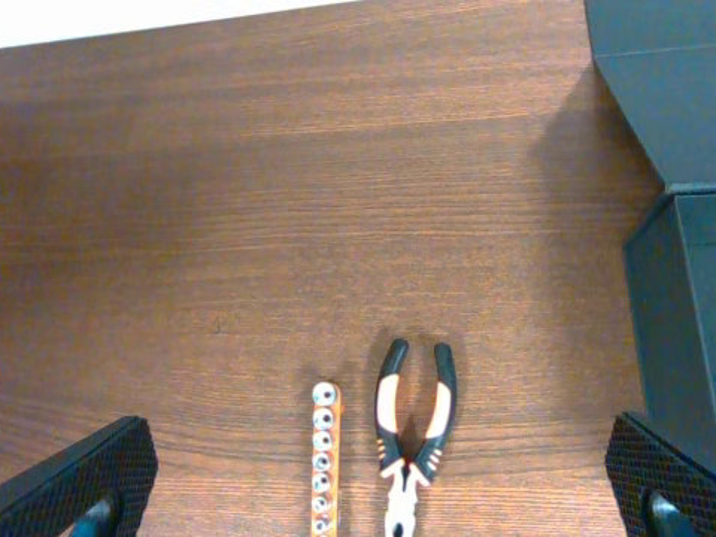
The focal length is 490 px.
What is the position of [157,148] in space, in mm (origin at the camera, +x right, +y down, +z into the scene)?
(-185, -111, 457)

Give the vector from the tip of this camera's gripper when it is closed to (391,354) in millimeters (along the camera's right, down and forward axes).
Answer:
(19, 25, 239)

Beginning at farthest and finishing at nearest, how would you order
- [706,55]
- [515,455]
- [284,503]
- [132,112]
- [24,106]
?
[24,106], [132,112], [706,55], [284,503], [515,455]

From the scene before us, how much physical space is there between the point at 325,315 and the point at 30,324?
25.7cm

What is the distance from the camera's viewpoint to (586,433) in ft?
1.005

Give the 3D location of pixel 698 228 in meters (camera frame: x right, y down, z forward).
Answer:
(0.222, -0.026, 0.302)

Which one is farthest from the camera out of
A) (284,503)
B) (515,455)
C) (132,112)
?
(132,112)

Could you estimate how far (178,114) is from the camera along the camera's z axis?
1.528ft

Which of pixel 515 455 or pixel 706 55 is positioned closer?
pixel 515 455

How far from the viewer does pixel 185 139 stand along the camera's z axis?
45.3 cm

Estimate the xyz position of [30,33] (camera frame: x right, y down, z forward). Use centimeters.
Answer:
(-34.7, -25.0, 52.9)

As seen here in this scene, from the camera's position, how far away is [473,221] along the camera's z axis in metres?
0.370

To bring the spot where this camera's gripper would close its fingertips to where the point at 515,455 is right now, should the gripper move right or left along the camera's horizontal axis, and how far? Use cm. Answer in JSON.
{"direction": "right", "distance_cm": 9.9}

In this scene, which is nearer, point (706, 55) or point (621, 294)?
point (621, 294)

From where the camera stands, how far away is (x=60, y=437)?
1.250 feet

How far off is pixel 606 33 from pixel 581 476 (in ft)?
1.165

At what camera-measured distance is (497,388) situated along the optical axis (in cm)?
32.7

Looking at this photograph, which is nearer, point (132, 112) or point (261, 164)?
point (261, 164)

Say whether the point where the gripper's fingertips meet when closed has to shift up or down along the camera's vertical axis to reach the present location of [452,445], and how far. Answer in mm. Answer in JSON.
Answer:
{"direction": "down", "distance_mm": 85}

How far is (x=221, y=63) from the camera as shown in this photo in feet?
1.561

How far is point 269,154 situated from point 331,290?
5.54 inches

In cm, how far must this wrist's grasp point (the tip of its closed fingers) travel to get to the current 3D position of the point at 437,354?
23.9

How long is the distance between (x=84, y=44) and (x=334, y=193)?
13.56 inches

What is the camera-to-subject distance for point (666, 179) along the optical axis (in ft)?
0.874

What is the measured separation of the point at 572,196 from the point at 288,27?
31.3 cm

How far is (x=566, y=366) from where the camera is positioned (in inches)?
12.68

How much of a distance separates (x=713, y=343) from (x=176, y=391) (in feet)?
1.251
